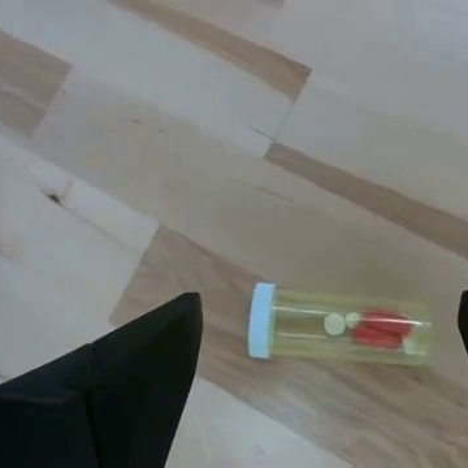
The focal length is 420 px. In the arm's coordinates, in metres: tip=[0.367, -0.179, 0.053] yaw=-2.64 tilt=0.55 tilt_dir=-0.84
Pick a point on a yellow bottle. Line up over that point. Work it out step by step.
Yellow bottle: pixel (307, 324)
Going straight down, the gripper lands at: (344, 313)
Offset right in the picture ≈ -0.015 m
Offset up in the picture ≈ -0.004 m
Picture right, in the arm's axes = (cos(yaw), sin(yaw)) = (cos(-2.64), sin(-2.64)) = (-0.877, -0.481)
Picture up, in the arm's axes = (-sin(yaw), cos(yaw)) = (0.481, -0.877)
Move = offset right · picture right + offset up · picture up = -0.015 · (-0.877, -0.481) + (-0.004) · (0.481, -0.877) = (0.011, 0.011) m
Target = tip + move = (0.367, -0.179) + (0.011, 0.011) = (0.378, -0.168) m
Distance to move = √(0.011² + 0.011²) = 0.016 m
Lined up before moving (within 0.02 m)? 0.016 < 0.02, so yes
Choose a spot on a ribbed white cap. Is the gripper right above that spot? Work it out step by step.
Ribbed white cap: pixel (260, 330)
Going straight down, the gripper lands at: (344, 313)
Offset right in the picture ≈ -0.030 m
Offset up in the picture ≈ -0.006 m
Picture right, in the arm's axes = (cos(yaw), sin(yaw)) = (cos(-2.64), sin(-2.64)) = (-0.877, -0.481)
Picture up, in the arm's axes = (-sin(yaw), cos(yaw)) = (0.481, -0.877)
Move = offset right · picture right + offset up · picture up = -0.030 · (-0.877, -0.481) + (-0.006) · (0.481, -0.877) = (0.023, 0.020) m
Target = tip + move = (0.367, -0.179) + (0.023, 0.020) = (0.390, -0.159) m
Distance to move = √(0.023² + 0.020²) = 0.030 m
Lined up (within 0.02 m)? 0.030 ≥ 0.02, so no
